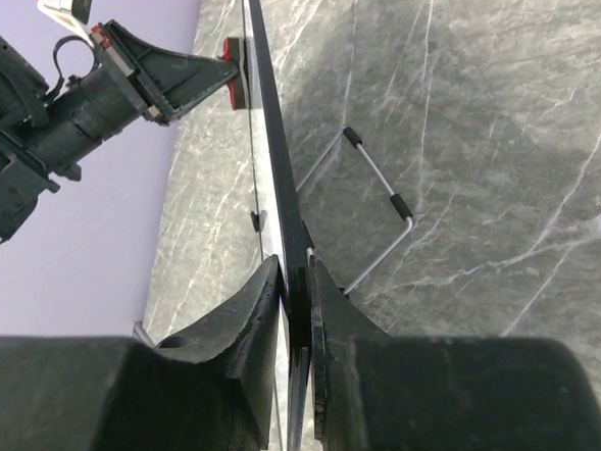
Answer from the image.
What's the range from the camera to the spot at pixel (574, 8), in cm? about 27.6 cm
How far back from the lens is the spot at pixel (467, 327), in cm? about 32.2 cm
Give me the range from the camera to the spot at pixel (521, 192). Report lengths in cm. about 29.7 cm
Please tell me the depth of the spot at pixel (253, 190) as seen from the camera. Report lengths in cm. about 57.7 cm
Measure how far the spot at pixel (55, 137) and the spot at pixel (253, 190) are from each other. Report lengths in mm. about 261 mm
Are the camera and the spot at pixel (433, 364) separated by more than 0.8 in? yes
